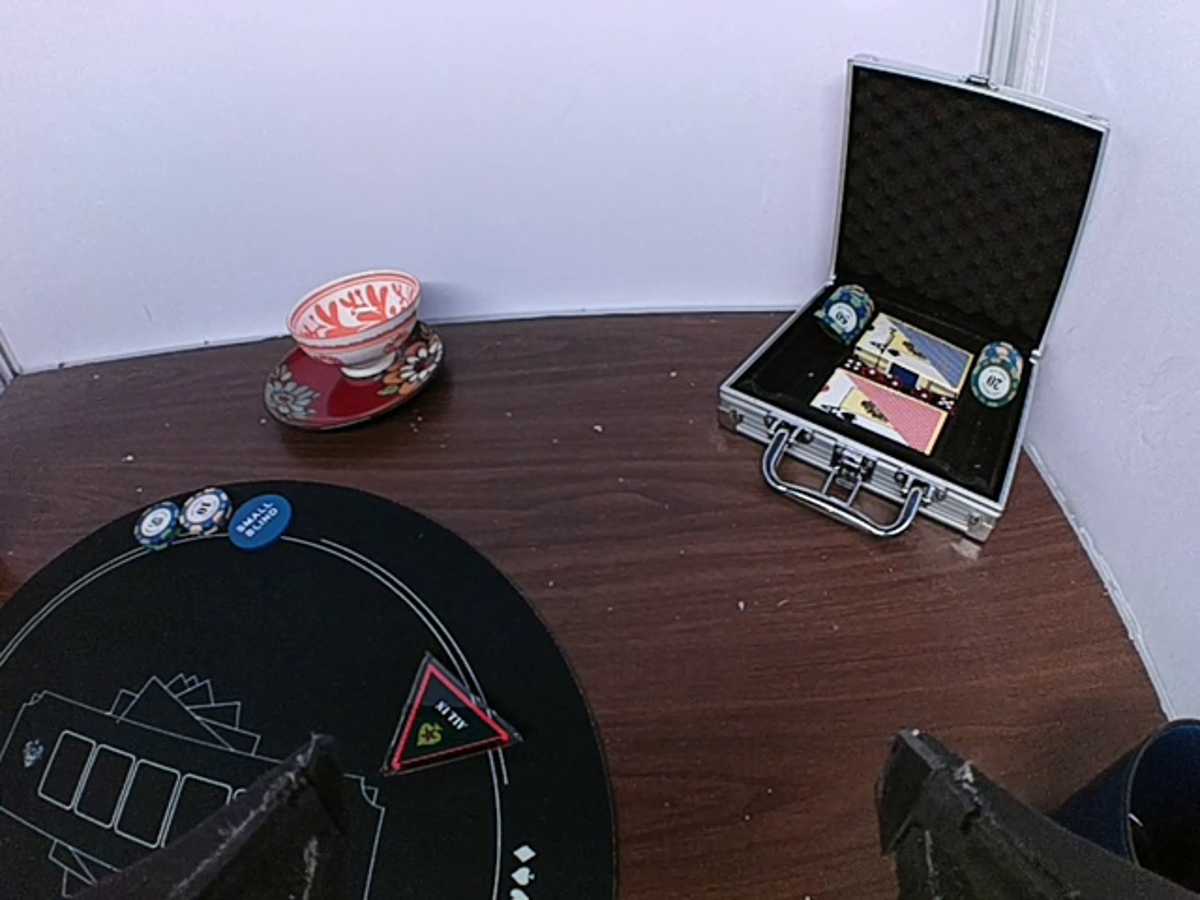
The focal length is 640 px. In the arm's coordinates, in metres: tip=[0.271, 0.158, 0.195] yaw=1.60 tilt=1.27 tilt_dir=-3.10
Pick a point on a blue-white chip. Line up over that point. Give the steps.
Blue-white chip: at (259, 520)
Going straight down, the gripper lands: below the picture
Error right in the picture: about -0.249 m
Error up in the picture: about 0.224 m
Picture right, in the arm's axes = (cos(yaw), sin(yaw)) = (cos(1.60), sin(1.60)) = (-0.029, 1.000)
Picture up, in the arm's axes = (-sin(yaw), cos(yaw)) = (-1.000, -0.029)
Move = error right * picture right + error up * picture up = -0.249 * (-0.029, 1.000) + 0.224 * (-1.000, -0.029) = (-0.217, -0.255) m
Target = tip + move = (0.271, 0.158) + (-0.217, -0.255) = (0.054, -0.097) m
Distance to move = sqrt((-0.217)^2 + (-0.255)^2) = 0.335 m
Already lined up (within 0.02 m)? 0.335 >= 0.02, so no
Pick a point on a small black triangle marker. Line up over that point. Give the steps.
Small black triangle marker: at (447, 726)
Going straight down, the gripper lands: below the picture
Error right in the picture: about -0.091 m
Error up in the picture: about 0.090 m
Picture right, in the arm's axes = (cos(yaw), sin(yaw)) = (cos(1.60), sin(1.60)) = (-0.029, 1.000)
Picture up, in the arm's axes = (-sin(yaw), cos(yaw)) = (-1.000, -0.029)
Move = error right * picture right + error up * picture up = -0.091 * (-0.029, 1.000) + 0.090 * (-1.000, -0.029) = (-0.087, -0.094) m
Target = tip + move = (0.271, 0.158) + (-0.087, -0.094) = (0.184, 0.064) m
Distance to move = sqrt((-0.087)^2 + (-0.094)^2) = 0.128 m
Already lined up (within 0.02 m)? 0.128 >= 0.02, so no
